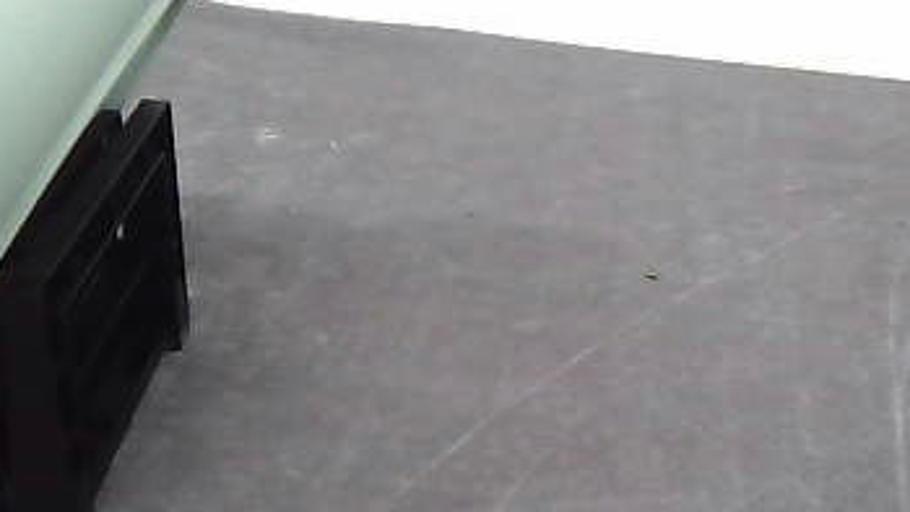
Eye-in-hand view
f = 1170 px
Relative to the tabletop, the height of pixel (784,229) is 0.0 cm.
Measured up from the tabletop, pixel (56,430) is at 4.0 cm.
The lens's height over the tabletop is 20.6 cm.
